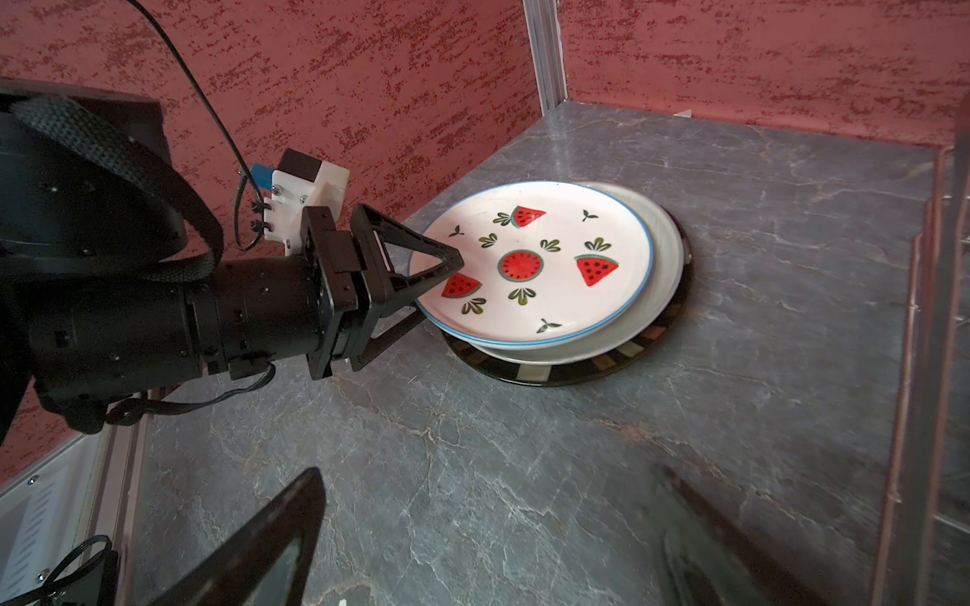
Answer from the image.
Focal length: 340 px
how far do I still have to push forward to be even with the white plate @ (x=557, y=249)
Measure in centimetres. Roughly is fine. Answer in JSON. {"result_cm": 23}
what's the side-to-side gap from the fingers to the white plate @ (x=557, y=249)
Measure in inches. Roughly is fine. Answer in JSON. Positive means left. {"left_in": -3}
